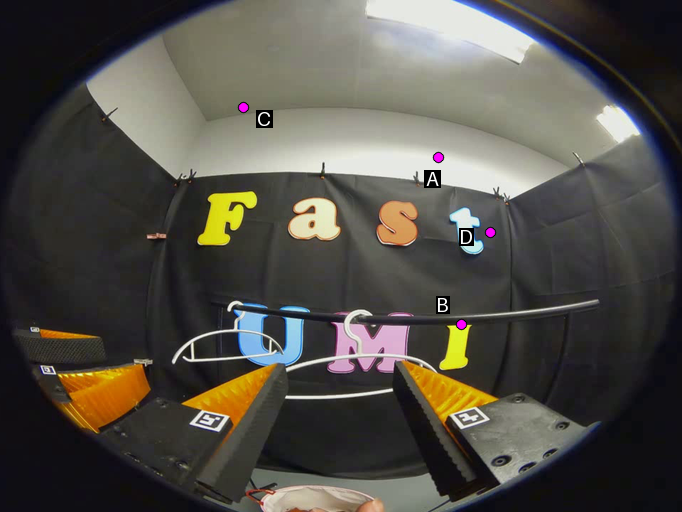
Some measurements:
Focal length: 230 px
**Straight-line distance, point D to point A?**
3.2 feet

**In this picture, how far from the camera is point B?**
1.0 feet

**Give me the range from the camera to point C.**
5.5 feet

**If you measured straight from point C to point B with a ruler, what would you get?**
8.4 feet

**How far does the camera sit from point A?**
5.3 feet

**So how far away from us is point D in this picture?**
3.5 feet

